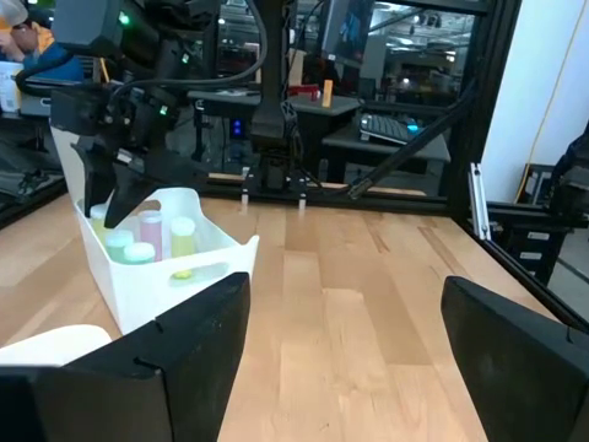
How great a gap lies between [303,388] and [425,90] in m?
1.942

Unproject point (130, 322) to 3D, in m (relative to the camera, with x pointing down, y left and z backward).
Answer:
(0.088, 0.142, -0.351)

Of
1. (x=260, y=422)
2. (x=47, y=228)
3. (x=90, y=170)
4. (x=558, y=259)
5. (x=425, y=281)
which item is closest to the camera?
(x=260, y=422)

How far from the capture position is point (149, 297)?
340mm

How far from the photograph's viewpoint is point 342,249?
0.587 metres

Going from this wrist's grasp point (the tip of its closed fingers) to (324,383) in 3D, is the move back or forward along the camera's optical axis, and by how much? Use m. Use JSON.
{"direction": "forward", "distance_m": 0.221}

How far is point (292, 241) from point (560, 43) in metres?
2.734

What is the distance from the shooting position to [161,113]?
0.417m

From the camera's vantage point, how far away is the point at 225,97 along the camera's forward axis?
3.993 ft

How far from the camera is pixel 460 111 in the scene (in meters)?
0.729

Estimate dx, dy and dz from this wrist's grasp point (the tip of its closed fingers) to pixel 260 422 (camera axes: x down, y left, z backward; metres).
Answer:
(0.127, 0.040, -0.179)

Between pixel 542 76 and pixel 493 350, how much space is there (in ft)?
10.064

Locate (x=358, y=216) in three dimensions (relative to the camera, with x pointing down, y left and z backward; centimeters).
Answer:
(-0.8, -11.9, -73.1)

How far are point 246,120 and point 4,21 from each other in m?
1.558

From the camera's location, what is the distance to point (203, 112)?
1231mm

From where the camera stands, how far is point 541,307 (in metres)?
0.481

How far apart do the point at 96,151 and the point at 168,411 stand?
0.424m

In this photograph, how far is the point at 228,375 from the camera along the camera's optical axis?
0.089 metres

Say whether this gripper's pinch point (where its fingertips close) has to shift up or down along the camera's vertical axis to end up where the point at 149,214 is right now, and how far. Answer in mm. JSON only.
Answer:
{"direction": "up", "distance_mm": 28}

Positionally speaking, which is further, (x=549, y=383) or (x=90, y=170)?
(x=90, y=170)

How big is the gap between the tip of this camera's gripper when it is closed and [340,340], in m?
0.293

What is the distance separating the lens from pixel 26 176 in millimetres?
2550

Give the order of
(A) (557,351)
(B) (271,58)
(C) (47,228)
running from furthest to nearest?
1. (B) (271,58)
2. (C) (47,228)
3. (A) (557,351)

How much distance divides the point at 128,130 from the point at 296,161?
1.270 ft

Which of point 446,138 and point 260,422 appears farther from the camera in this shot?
point 446,138

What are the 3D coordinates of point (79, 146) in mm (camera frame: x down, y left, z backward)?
(-77, 224, -422)

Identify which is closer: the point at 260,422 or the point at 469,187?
the point at 260,422
